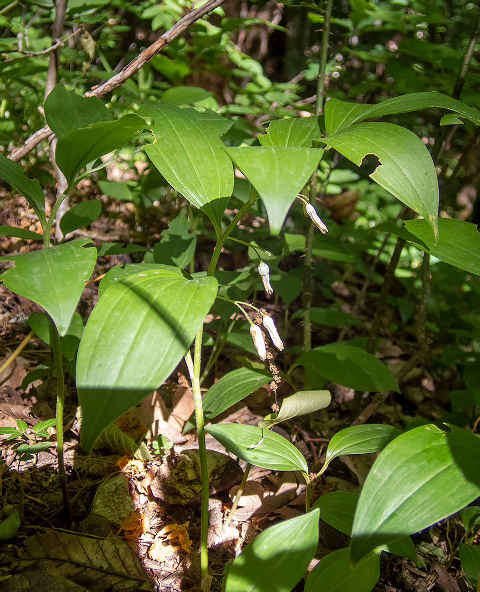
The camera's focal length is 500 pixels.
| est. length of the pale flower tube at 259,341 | 20 mm. |
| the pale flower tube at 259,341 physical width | 6 mm. |
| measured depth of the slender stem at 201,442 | 282 mm. |
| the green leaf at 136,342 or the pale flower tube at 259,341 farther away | The pale flower tube. |
